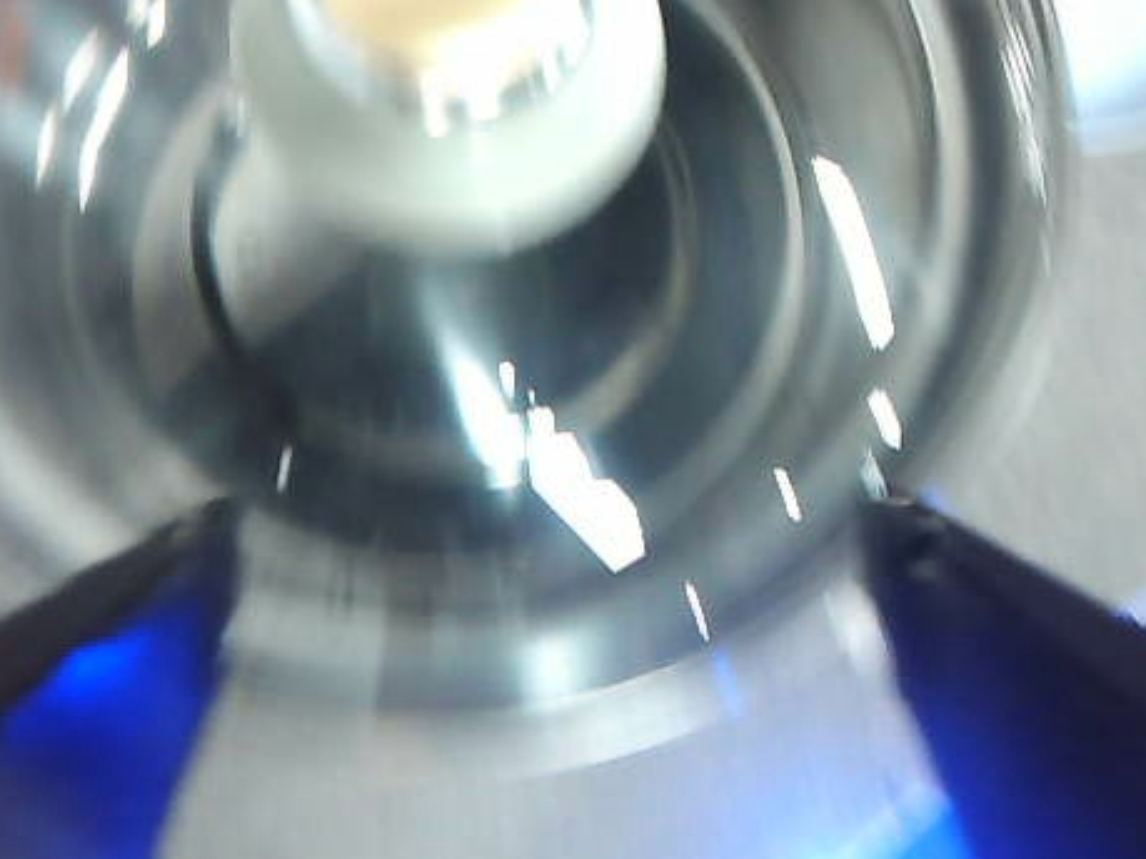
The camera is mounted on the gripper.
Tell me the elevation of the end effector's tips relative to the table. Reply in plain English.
I'd estimate 21.1 cm.

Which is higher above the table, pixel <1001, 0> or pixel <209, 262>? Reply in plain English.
It's pixel <1001, 0>.

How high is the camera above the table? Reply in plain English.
It's 34.6 cm up.

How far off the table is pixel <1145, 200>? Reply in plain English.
Its height is 0.0 cm.

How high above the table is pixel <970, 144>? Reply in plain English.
Its height is 13.3 cm.

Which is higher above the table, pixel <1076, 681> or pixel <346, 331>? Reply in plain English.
It's pixel <1076, 681>.

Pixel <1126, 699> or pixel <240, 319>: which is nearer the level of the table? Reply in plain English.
It's pixel <240, 319>.

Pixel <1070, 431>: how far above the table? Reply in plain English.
It's 0.0 cm up.

